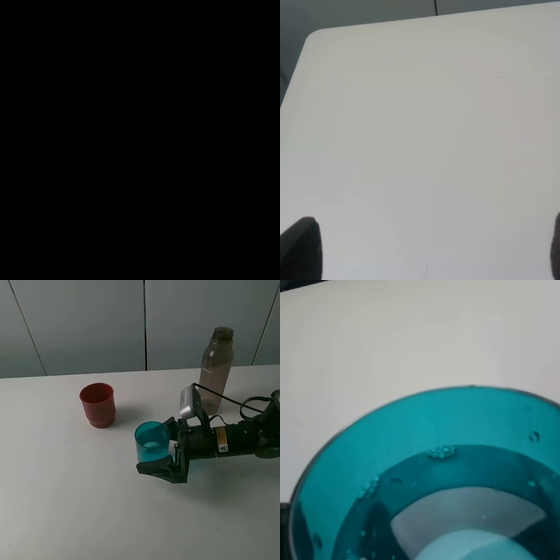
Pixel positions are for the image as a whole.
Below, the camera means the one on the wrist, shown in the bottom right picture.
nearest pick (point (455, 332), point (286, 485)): Point (286, 485).
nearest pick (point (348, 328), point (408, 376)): Point (408, 376).
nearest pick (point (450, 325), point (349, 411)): Point (349, 411).
